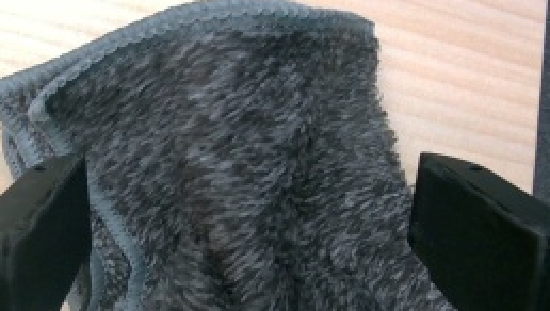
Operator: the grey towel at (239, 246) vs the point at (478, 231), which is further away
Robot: grey towel at (239, 246)
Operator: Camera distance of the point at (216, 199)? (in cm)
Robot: 12.5
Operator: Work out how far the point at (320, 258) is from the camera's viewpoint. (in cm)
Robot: 14.5
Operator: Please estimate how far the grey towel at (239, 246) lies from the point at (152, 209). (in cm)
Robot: 3.1
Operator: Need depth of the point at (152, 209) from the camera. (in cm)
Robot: 13.6
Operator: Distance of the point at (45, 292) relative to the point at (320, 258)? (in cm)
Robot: 8.9
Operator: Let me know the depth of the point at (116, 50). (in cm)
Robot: 11.6
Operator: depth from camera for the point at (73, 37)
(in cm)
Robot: 16.7
